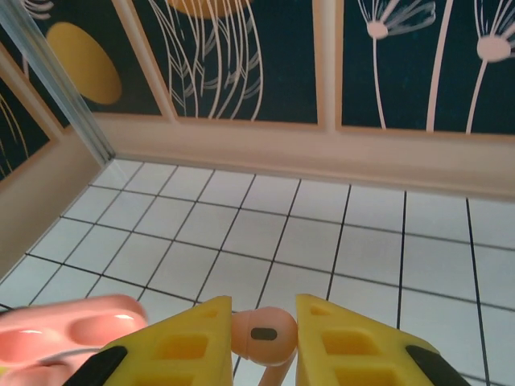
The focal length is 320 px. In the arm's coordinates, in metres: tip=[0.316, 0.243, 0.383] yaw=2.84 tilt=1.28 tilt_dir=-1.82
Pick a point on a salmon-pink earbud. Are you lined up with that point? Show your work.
Salmon-pink earbud: at (263, 337)
Going straight down, the gripper lands at: (264, 313)
Gap right in the image ≈ 0.000 m
Gap up in the image ≈ -0.009 m
Image right, in the arm's axes = (cos(yaw), sin(yaw)) = (cos(2.84), sin(2.84)) = (-0.955, 0.297)
Image up, in the arm's axes = (-sin(yaw), cos(yaw)) = (-0.297, -0.955)
Move = gap right × image right + gap up × image up = 0.000 × (-0.955, 0.297) + (-0.009) × (-0.297, -0.955) = (0.003, 0.009) m
Goal = tip + move = (0.316, 0.243) + (0.003, 0.009) = (0.319, 0.252) m
Distance to move = √(0.003² + 0.009²) = 0.009 m
Lined up (within 0.02 m)? 0.009 < 0.02, so yes
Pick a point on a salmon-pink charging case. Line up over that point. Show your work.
Salmon-pink charging case: at (47, 341)
Going straight down, the gripper lands at: (264, 313)
Gap right in the image ≈ -0.088 m
Gap up in the image ≈ 0.005 m (measured in the arm's xy plane; from this camera angle, the point appears below the landing spot)
Image right, in the arm's axes = (cos(yaw), sin(yaw)) = (cos(2.84), sin(2.84)) = (-0.955, 0.297)
Image up, in the arm's axes = (-sin(yaw), cos(yaw)) = (-0.297, -0.955)
Move = gap right × image right + gap up × image up = -0.088 × (-0.955, 0.297) + 0.005 × (-0.297, -0.955) = (0.083, -0.031) m
Goal = tip + move = (0.316, 0.243) + (0.083, -0.031) = (0.399, 0.212) m
Distance to move = √(0.083² + (-0.031)²) = 0.089 m
Lined up before the move (within 0.02 m)? 0.089 ≥ 0.02, so no
